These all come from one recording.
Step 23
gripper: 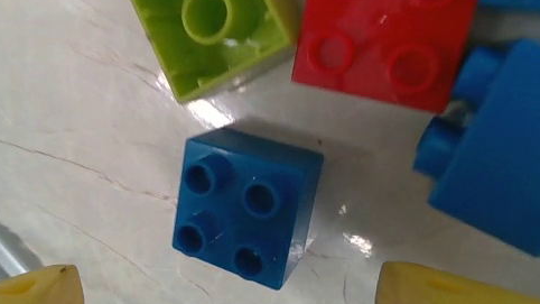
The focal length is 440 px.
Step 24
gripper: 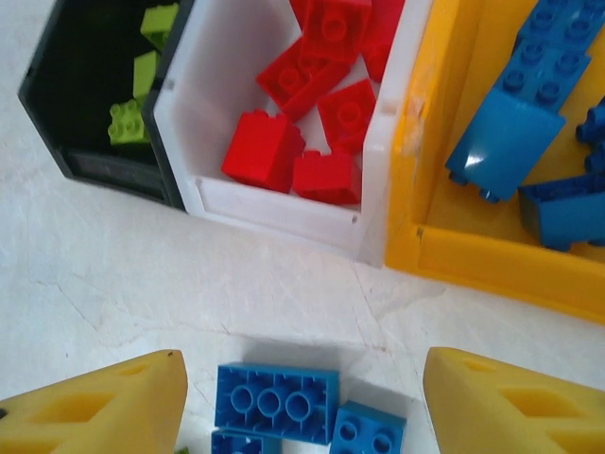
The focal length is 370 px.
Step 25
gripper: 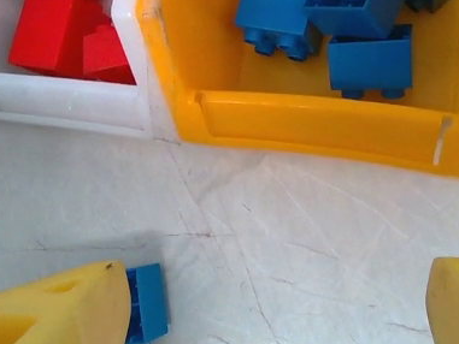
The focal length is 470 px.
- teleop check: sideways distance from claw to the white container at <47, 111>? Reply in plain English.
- About 4.2 inches to the left, I think.
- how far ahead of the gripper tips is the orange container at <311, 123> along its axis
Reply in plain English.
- 3.5 inches.
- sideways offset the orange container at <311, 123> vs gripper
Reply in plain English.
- 0.5 inches to the right to line up with the orange container at <311, 123>.
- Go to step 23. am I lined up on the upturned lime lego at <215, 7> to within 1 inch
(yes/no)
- No
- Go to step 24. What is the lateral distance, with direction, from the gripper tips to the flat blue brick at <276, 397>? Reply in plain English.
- About 0.5 inches to the left, I think.
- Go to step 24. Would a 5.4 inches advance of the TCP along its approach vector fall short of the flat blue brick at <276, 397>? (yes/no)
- No
